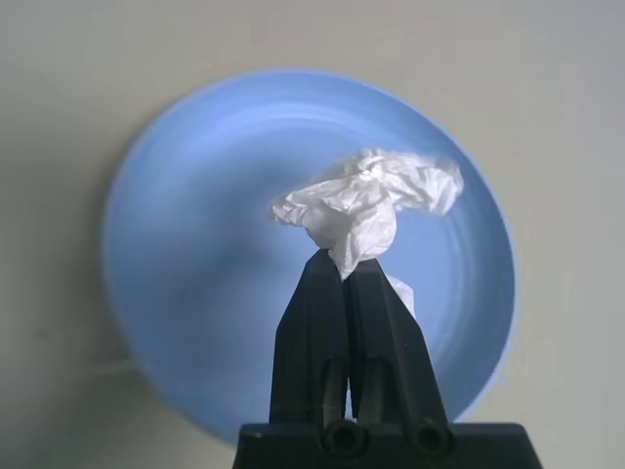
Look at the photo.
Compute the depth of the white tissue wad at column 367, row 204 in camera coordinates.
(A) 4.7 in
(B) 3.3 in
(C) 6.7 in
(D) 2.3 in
A
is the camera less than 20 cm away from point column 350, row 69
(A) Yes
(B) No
B
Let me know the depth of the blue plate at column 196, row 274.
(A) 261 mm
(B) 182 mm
B
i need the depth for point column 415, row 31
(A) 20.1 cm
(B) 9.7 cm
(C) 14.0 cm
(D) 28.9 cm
D
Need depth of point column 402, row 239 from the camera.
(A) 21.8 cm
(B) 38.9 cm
A
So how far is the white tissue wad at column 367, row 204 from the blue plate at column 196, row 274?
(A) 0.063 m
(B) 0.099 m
B
